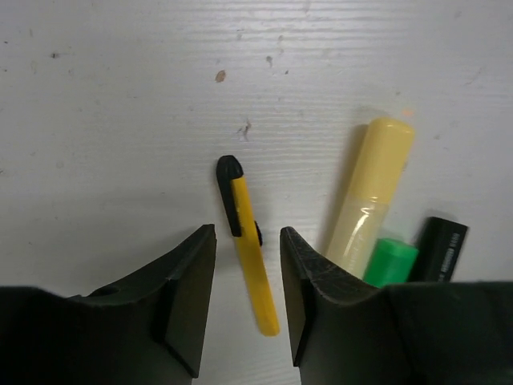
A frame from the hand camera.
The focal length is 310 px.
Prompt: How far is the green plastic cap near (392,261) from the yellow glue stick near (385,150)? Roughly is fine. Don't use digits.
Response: Six centimetres.

